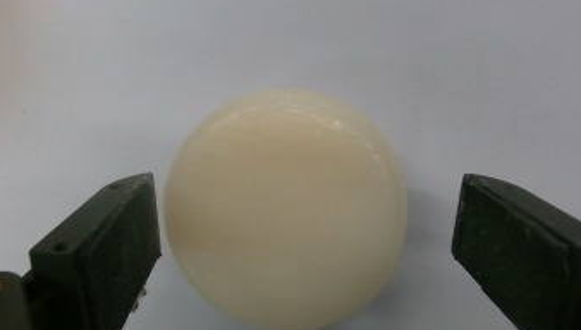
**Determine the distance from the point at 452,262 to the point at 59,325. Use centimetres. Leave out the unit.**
11.3

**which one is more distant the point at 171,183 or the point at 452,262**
point at 452,262

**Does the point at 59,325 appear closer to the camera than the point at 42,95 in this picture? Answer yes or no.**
Yes

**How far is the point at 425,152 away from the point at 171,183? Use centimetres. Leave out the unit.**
8.0

